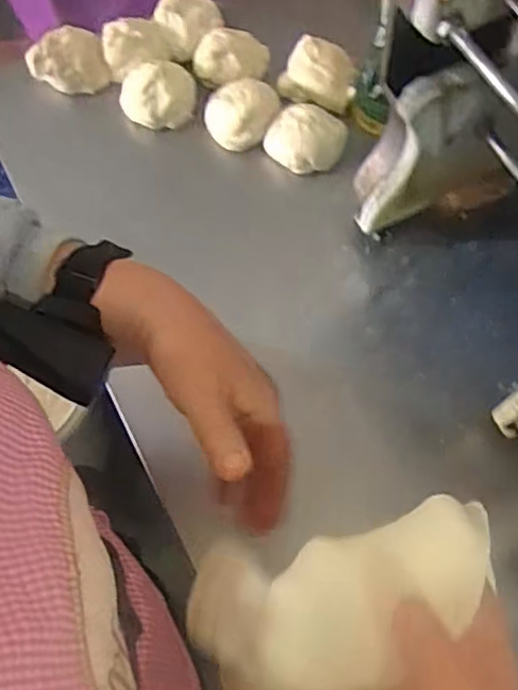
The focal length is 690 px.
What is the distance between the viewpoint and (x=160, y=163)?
742 millimetres

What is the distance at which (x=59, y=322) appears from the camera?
0.383 meters

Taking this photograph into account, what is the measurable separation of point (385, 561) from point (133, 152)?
1.925ft

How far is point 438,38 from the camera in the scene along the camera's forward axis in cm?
45.3

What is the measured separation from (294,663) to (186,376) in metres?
0.166

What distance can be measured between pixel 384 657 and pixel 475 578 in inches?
1.82

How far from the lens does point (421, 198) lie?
0.643 meters

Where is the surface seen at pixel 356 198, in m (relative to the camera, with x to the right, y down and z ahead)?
(0.091, -0.135, 0.658)

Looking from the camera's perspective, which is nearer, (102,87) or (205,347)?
(205,347)

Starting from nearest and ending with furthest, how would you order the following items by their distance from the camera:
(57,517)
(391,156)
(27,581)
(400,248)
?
(27,581) → (57,517) → (391,156) → (400,248)

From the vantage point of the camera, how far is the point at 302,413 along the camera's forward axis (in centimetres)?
62.5

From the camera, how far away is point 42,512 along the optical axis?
0.900ft

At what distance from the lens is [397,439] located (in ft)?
1.971

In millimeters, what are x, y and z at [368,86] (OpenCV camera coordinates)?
(105, -247, 690)

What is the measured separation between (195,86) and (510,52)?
1.032ft

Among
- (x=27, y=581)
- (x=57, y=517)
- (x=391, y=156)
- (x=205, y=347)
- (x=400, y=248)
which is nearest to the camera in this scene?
(x=27, y=581)

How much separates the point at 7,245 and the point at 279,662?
276 mm

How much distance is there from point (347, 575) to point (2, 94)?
681mm

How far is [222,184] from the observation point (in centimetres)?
72.6

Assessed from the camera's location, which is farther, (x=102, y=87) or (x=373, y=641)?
(x=102, y=87)

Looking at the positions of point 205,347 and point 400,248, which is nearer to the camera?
point 205,347

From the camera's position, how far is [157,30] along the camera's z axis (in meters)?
0.716

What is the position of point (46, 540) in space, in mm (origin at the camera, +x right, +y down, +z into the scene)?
(-84, 77, 266)
